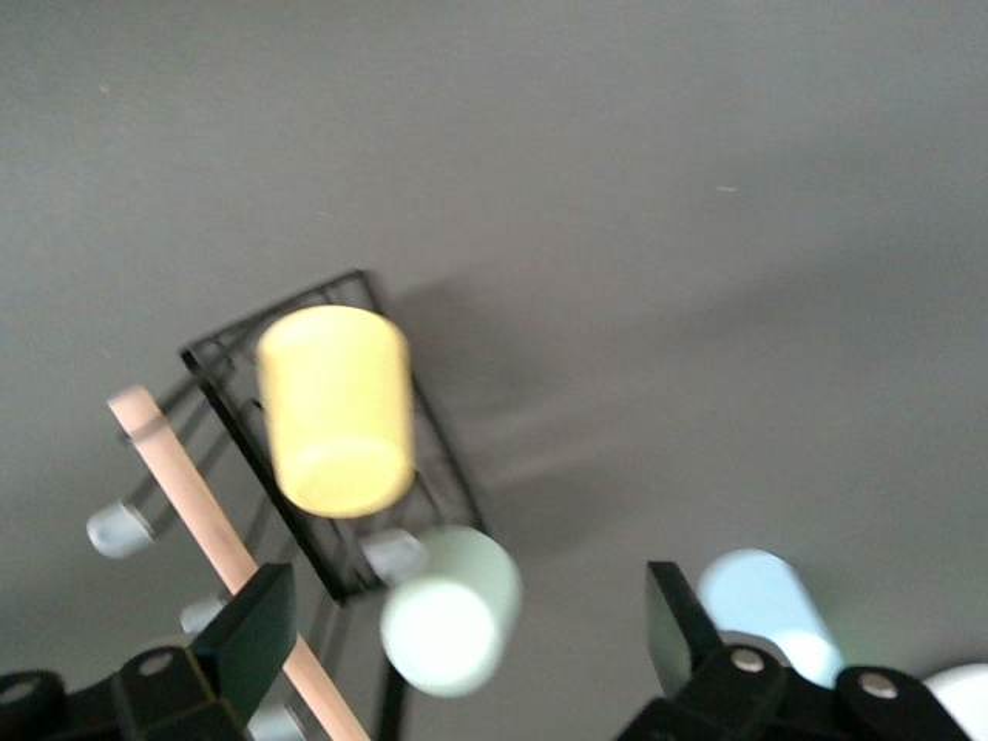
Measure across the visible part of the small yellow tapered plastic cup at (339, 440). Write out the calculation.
Actual size: about 10.4 cm
Opposite edges: (329, 307), (345, 516)
Apparent size = sqrt((345 - 329)^2 + (516 - 307)^2) = 210 px
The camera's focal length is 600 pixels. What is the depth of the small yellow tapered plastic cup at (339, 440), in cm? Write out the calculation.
Depth = focal length * actual size / apparent size = 600 * 10.4 / 210 = 29.7 cm
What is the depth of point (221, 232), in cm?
37.3
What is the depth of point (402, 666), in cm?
30.0
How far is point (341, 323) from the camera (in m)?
0.300
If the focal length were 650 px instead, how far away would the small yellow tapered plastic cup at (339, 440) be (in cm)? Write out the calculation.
Depth = focal length * actual size / apparent size = 650 * 10.4 / 210 = 32.2 cm
